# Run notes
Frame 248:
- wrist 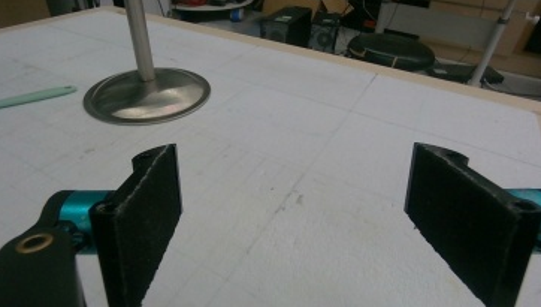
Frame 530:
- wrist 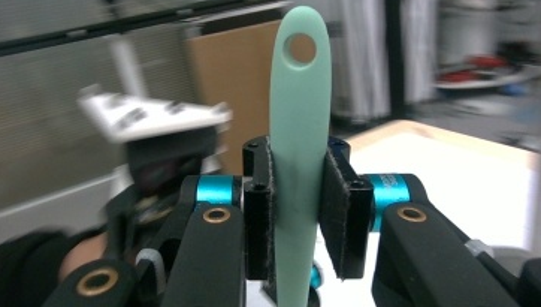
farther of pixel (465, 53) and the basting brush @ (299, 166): pixel (465, 53)
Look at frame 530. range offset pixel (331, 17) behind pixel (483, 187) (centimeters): 164.3
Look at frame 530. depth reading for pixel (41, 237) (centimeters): 29.0
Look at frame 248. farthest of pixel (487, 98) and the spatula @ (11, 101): pixel (487, 98)
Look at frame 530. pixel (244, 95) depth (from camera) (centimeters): 191.3
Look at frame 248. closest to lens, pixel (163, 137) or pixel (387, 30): pixel (163, 137)
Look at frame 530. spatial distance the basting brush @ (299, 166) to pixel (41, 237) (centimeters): 30.3
